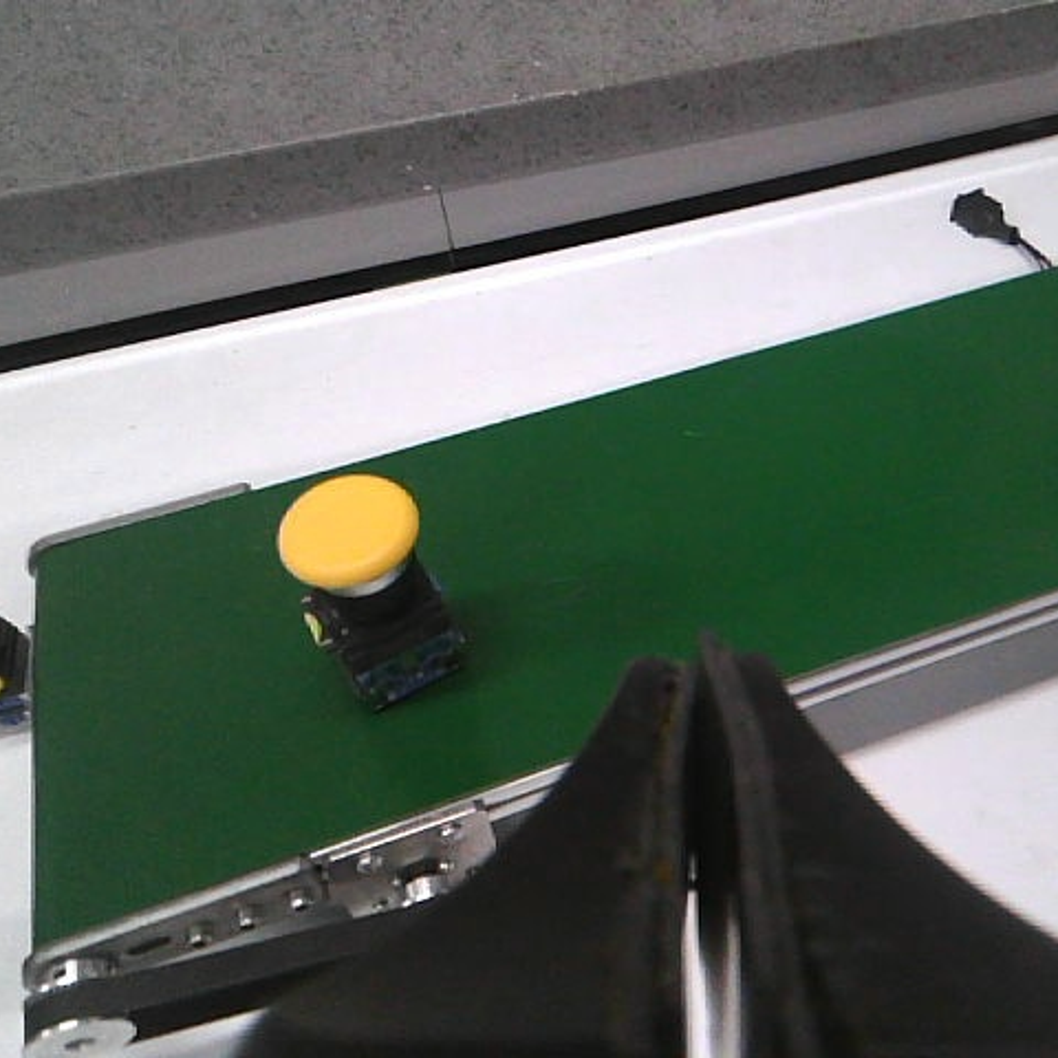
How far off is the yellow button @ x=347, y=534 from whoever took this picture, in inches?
12.0

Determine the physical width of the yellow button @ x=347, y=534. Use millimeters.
39

